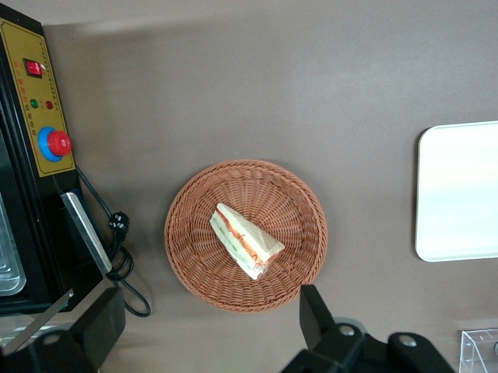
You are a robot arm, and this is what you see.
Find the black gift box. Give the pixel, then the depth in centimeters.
This photo doesn't show any black gift box.
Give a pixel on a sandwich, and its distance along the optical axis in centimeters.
(246, 240), 49.6 cm
